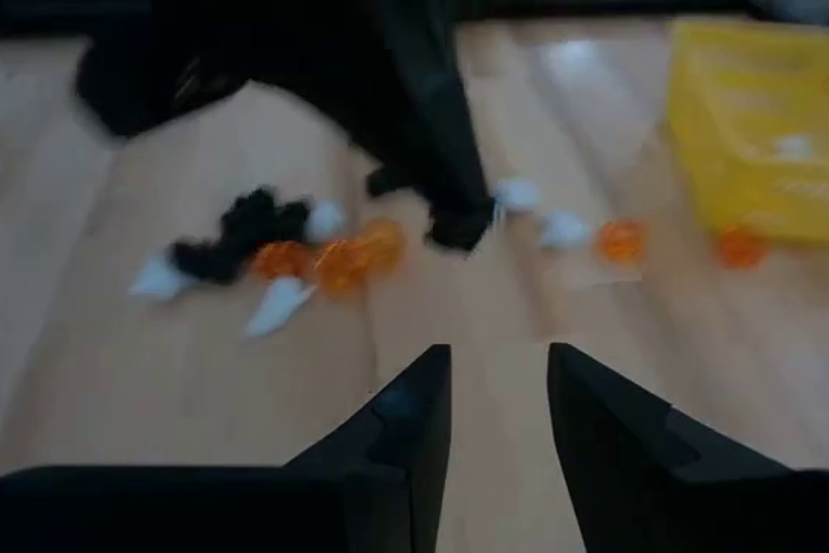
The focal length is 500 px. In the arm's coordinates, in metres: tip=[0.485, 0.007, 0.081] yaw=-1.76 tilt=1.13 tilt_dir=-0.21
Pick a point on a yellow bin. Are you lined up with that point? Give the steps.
Yellow bin: pixel (805, 125)
Where the gripper would land if lowered vertically: (470, 504)
Offset right in the picture ≈ 0.229 m
Offset up in the picture ≈ 0.241 m
Picture right, in the arm's axes = (cos(yaw), sin(yaw)) = (cos(-1.76), sin(-1.76)) = (-0.188, -0.982)
Picture up, in the arm's axes = (-sin(yaw), cos(yaw)) = (0.982, -0.188)
Move = offset right × picture right + offset up × picture up = 0.229 × (-0.188, -0.982) + 0.241 × (0.982, -0.188) = (0.194, -0.270) m
Target = tip + move = (0.485, 0.007) + (0.194, -0.270) = (0.679, -0.263) m
Distance to move = √(0.194² + (-0.270)²) = 0.332 m
Lined up (within 0.02 m)? 0.332 ≥ 0.02, so no
